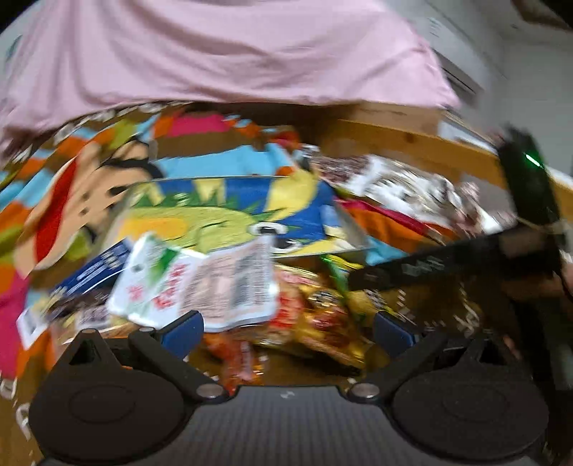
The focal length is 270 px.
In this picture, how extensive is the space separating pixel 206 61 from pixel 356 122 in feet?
1.466

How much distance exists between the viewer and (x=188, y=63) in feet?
1.816

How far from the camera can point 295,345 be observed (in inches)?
7.80

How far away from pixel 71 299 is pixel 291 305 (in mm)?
206

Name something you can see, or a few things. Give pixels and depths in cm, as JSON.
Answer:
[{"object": "dark blue packet", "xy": [96, 269], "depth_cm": 22.5}, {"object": "white pouch", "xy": [201, 286], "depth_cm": 22.6}]

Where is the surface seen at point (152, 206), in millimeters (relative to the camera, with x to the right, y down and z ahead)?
(-237, -75, 416)

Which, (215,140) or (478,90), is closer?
(215,140)

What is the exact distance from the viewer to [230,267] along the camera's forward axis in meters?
0.238

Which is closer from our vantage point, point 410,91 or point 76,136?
point 76,136

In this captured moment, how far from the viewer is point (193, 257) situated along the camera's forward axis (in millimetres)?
261

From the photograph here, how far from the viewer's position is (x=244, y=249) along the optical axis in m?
0.249

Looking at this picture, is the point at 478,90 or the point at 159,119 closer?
the point at 159,119

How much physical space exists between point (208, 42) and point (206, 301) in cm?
70.0

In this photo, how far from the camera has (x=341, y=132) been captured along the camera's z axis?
0.727 metres

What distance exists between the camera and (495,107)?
1482 mm

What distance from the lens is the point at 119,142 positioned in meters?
0.449

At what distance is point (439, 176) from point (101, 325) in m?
0.549

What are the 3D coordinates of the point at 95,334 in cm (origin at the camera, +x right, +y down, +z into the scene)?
(-7.1, 3.2, 7.6)
